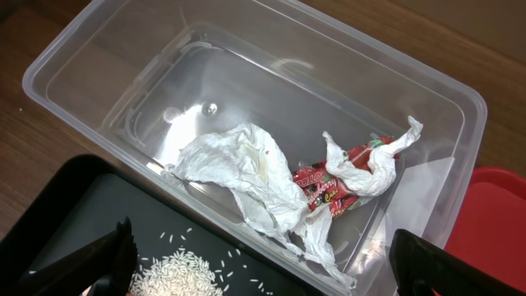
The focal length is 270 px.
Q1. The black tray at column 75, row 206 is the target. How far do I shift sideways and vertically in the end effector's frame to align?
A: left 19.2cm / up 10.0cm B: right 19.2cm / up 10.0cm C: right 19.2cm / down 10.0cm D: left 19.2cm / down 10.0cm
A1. D

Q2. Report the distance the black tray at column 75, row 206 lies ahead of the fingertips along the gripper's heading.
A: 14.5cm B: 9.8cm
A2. A

